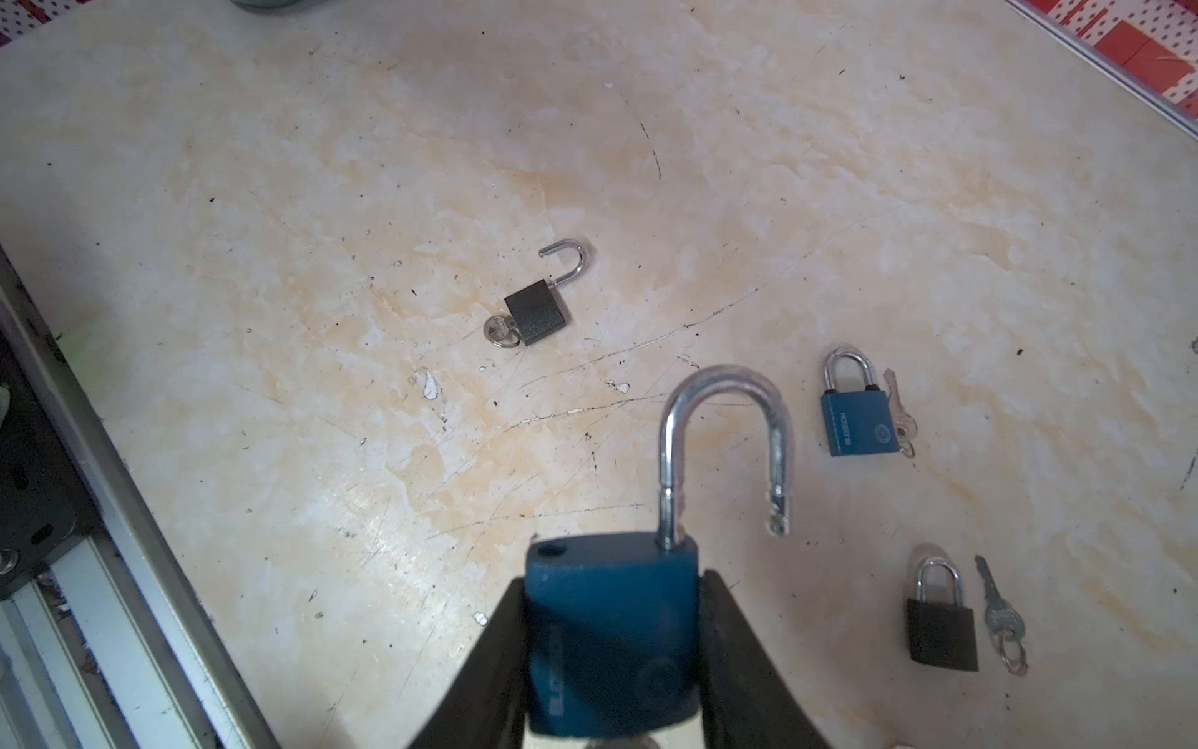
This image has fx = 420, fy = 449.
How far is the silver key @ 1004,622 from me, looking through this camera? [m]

0.231 m

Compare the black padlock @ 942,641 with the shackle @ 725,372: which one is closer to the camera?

The shackle

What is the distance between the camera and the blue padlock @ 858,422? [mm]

245 mm

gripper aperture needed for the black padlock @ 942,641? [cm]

3.4 cm

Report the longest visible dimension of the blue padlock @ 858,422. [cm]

6.6 cm

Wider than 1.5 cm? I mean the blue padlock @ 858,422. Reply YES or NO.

YES

